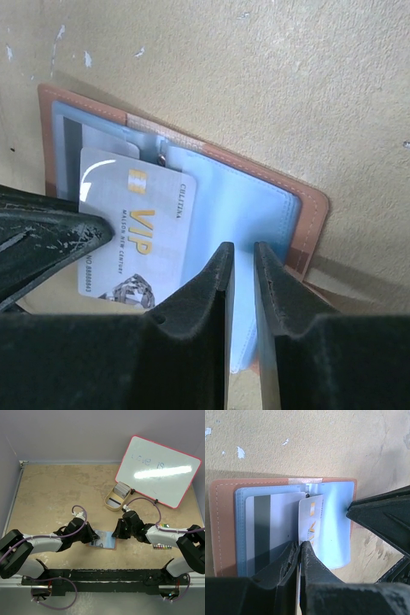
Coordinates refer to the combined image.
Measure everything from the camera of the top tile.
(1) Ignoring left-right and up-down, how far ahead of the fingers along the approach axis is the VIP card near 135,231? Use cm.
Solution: 2.3 centimeters
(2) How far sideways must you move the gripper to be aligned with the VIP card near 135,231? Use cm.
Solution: 5.3 centimeters left
